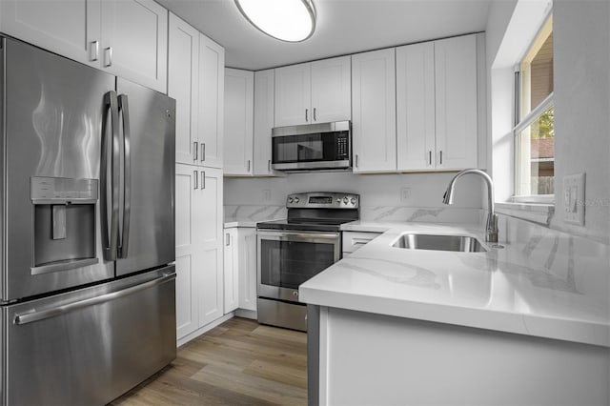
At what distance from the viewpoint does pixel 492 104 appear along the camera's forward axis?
7.08 ft

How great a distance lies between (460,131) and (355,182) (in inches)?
40.6

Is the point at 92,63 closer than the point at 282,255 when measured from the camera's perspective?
Yes

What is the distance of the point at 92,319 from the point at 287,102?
239 cm

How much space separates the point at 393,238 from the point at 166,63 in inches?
74.3

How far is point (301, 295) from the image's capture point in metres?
0.79

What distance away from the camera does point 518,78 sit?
2045 mm

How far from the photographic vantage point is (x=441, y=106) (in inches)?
105

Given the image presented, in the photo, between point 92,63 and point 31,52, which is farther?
point 92,63

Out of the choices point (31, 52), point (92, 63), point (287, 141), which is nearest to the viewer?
point (31, 52)

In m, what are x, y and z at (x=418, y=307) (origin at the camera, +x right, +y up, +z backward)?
(0.24, -0.22, -0.68)

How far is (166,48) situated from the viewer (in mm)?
2215

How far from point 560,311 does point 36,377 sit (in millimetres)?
1861

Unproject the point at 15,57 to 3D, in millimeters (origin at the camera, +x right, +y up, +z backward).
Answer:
(-1163, 584, -1298)

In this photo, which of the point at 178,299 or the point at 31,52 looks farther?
the point at 178,299

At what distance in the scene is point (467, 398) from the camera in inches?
27.2

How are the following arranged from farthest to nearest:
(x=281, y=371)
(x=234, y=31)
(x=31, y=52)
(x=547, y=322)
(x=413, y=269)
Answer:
(x=234, y=31) > (x=281, y=371) > (x=31, y=52) > (x=413, y=269) > (x=547, y=322)

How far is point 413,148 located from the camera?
2.74 metres

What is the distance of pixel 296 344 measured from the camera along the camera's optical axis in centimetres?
251

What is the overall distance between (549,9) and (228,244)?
2.60 metres

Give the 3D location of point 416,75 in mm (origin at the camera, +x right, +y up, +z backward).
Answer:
(943, 1071, -2719)

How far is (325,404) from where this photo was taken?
81 centimetres

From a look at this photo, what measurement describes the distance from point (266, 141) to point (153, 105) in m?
1.41
